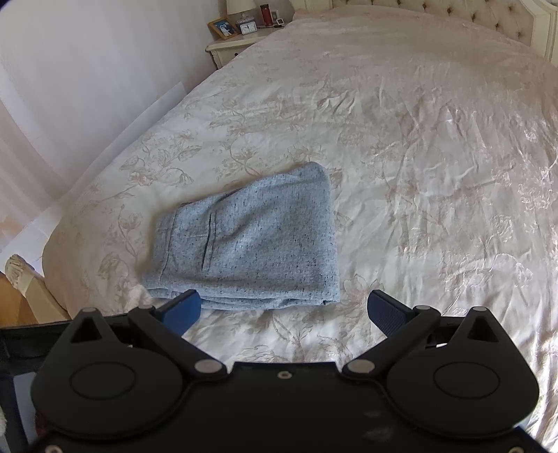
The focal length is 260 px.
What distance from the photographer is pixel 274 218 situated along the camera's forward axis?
0.356 m

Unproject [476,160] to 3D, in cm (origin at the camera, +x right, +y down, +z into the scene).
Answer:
(37.3, -14.9, 38.6)

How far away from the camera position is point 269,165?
1.400 feet

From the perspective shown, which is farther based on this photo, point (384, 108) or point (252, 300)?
point (384, 108)

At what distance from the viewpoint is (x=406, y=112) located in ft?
1.642

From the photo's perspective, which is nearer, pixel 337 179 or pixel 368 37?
pixel 337 179

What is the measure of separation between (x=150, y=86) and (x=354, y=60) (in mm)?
1005

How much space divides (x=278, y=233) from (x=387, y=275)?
0.148m

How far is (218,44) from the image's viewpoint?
1.324 meters

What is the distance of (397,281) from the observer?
0.288 meters

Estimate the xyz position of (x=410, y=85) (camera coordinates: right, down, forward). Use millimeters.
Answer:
(360, -434, 586)

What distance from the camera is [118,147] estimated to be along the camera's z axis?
3.097ft

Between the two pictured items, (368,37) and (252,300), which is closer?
(252,300)

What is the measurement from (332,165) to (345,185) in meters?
0.051

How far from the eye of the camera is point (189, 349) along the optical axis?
0.211ft

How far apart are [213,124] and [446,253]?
52.8cm

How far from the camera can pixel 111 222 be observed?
0.382m
